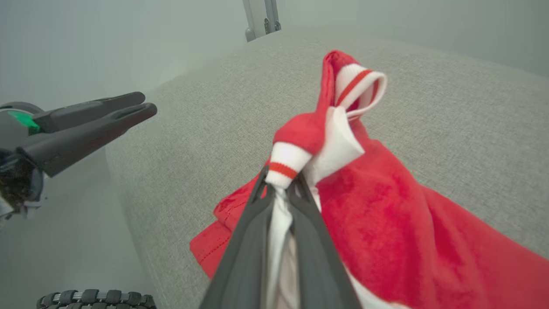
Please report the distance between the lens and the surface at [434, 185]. 16.4 centimetres.
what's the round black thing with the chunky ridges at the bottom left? a knobbly black wheel or tyre
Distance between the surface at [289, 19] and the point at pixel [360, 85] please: 97.3 centimetres.
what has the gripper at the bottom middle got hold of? red and white striped fabric
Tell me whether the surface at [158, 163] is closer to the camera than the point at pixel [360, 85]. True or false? False.
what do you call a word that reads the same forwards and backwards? a palindrome
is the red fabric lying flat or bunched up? bunched up
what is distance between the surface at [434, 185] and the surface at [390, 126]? 7.1 centimetres.
